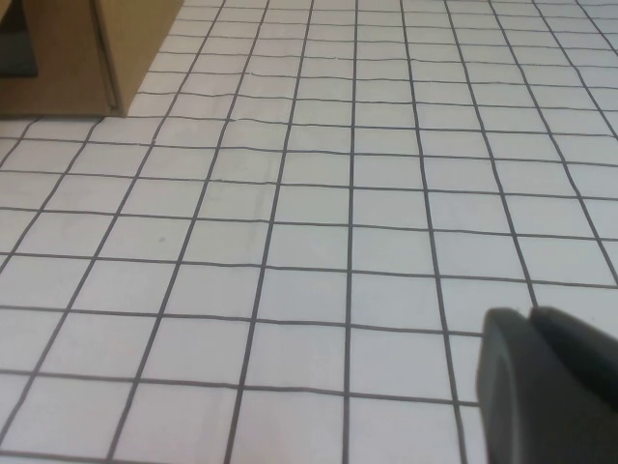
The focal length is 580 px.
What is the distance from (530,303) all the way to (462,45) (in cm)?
31.1

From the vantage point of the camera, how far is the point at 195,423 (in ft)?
0.81

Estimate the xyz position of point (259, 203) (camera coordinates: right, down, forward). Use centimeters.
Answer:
(-2.6, -2.2, 35.8)

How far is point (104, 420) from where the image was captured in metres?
0.25

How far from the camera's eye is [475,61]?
503 mm

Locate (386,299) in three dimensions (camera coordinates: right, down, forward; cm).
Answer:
(4.4, 3.1, 29.8)

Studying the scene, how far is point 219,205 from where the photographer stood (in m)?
0.36

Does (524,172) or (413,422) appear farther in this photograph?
(524,172)

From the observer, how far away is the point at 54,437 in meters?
0.24

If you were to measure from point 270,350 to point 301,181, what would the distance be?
13.6cm

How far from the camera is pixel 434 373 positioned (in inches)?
10.38

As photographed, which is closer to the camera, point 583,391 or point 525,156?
point 583,391

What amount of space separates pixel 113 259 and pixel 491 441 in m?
0.26

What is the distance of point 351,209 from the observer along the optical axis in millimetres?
353

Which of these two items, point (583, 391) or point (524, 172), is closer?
point (583, 391)

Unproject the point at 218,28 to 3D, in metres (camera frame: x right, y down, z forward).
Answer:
(-0.079, -0.200, 0.559)

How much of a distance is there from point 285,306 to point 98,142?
0.669 feet

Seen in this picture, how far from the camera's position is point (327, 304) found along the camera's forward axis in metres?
0.29

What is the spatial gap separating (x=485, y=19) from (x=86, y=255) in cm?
44.6

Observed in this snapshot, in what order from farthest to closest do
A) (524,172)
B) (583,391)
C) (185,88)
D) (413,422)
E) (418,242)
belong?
(185,88)
(524,172)
(418,242)
(413,422)
(583,391)

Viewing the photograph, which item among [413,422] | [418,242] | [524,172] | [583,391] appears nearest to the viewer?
[583,391]

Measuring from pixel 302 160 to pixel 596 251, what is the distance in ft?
0.61

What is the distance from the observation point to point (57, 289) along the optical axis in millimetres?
305
